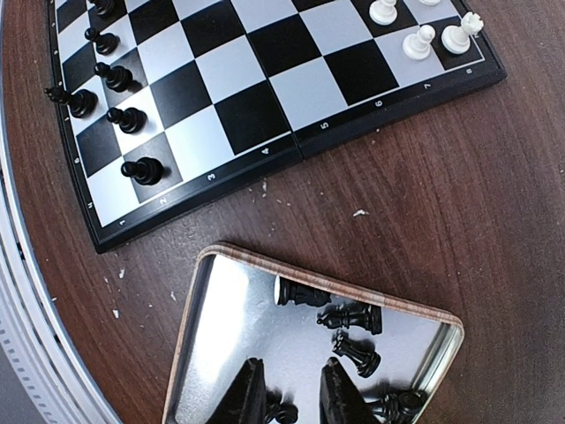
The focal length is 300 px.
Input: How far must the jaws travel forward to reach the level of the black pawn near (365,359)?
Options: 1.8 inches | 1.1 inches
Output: 1.8 inches
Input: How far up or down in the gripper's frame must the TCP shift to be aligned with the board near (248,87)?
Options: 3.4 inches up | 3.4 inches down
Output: 3.4 inches up
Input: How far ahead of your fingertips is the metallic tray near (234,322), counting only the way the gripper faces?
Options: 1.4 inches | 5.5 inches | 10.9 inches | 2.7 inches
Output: 2.7 inches
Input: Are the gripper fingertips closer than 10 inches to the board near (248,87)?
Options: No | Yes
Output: Yes
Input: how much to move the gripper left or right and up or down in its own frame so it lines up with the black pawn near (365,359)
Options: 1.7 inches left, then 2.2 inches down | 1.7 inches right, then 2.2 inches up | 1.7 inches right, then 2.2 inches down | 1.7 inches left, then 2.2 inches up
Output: 1.7 inches right, then 2.2 inches down
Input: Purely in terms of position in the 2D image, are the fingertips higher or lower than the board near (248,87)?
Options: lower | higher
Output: lower
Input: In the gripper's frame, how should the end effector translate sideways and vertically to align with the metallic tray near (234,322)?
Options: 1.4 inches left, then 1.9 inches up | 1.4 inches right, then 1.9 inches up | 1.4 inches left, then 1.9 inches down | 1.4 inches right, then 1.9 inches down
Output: 1.4 inches left, then 1.9 inches down
